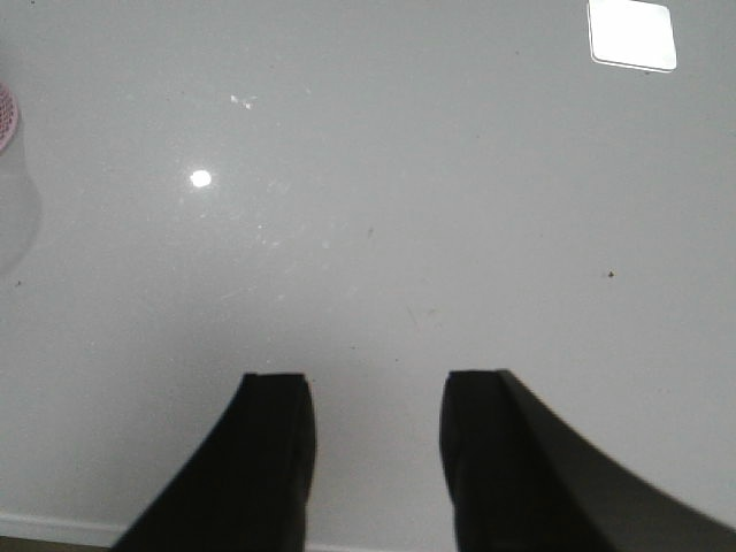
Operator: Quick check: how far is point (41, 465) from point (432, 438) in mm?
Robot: 197mm
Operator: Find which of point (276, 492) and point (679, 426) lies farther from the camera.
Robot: point (679, 426)
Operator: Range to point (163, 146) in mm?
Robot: 361mm
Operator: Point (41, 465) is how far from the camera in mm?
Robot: 282mm
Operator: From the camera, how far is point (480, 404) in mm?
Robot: 101mm
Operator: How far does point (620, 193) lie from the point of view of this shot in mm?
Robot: 377mm
